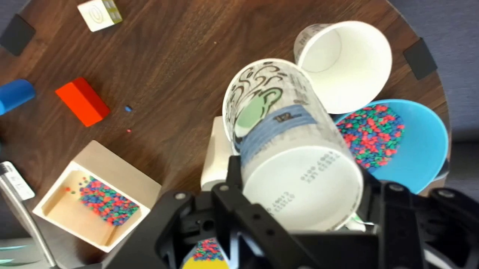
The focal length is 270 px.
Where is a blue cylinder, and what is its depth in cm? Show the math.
Position in the image: (17, 92)
Edge pixels: (7, 84), (19, 105)
Span in pixels = sqrt((19 - 7)**2 + (105 - 84)**2) = 24 px
Actual span ~ 3.0 cm
Distance = focal length * actual span / span in pixels = 270 * 3.0 / 24 = 33.8 cm
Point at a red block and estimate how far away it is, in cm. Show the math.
Position in the image: (77, 93)
Edge pixels: (72, 110), (94, 92)
Span in pixels = sqrt((94 - 72)**2 + (110 - 92)**2) = 28 px
Actual span ~ 3.9 cm
Distance = focal length * actual span / span in pixels = 270 * 3.9 / 28 = 37.6 cm
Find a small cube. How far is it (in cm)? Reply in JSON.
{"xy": [98, 10], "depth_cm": 31.7}
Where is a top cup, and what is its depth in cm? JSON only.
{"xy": [343, 55], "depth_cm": 34.5}
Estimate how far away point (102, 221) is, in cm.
49.3
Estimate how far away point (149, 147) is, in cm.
44.2
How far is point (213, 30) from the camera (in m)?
0.36
